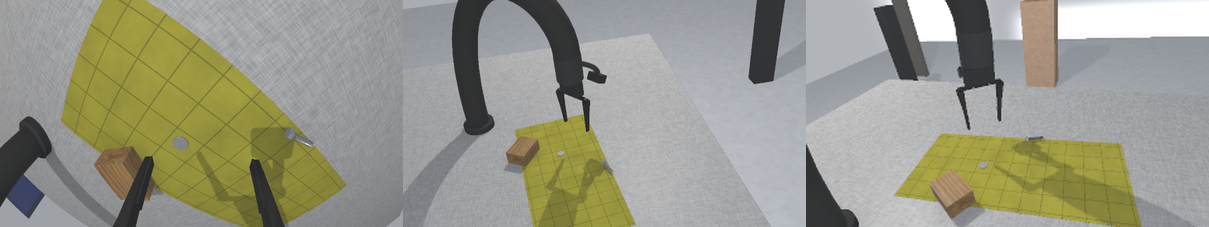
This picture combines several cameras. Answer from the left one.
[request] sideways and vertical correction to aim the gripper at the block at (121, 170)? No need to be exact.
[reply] 10 centimetres left / 7 centimetres down
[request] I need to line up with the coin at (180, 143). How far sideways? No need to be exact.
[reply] 3 centimetres left
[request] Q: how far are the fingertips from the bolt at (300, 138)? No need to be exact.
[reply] 13 centimetres
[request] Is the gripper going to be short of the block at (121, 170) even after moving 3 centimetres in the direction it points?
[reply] Yes
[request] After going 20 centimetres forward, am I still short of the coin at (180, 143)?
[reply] No
